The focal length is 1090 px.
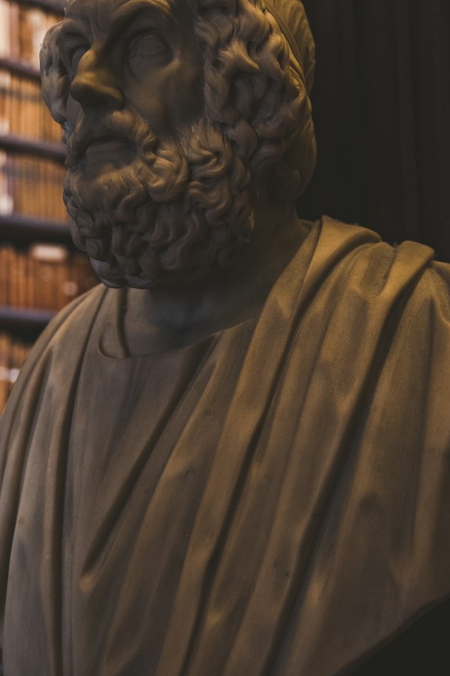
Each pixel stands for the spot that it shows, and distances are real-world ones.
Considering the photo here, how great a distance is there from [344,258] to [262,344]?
17cm

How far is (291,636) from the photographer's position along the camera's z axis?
3.89ft

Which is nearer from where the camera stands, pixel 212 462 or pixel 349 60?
pixel 212 462

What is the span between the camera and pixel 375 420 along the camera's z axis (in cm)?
123

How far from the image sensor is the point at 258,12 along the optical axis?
130 cm

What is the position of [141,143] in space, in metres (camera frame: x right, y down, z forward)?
(-0.10, -0.23, 1.29)

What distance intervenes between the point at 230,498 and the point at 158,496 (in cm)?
9

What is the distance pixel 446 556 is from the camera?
118 cm

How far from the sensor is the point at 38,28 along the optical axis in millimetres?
3896

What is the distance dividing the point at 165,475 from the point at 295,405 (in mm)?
172

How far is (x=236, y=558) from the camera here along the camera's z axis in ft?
4.03

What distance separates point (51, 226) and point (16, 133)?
35 cm

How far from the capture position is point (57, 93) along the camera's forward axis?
1374 mm

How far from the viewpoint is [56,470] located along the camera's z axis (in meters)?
1.38

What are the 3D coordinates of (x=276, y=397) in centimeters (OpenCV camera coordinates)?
(6, 7, 129)

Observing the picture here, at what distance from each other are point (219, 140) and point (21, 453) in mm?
500

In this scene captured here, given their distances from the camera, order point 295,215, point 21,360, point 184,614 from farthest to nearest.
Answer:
point 21,360, point 295,215, point 184,614

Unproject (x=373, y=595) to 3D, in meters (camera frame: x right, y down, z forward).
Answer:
(0.16, 0.27, 1.18)

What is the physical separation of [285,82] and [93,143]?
0.81ft

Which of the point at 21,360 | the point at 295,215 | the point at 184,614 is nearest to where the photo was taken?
the point at 184,614

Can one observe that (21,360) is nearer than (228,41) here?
No

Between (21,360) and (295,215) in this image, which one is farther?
(21,360)

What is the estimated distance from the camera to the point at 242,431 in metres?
1.27
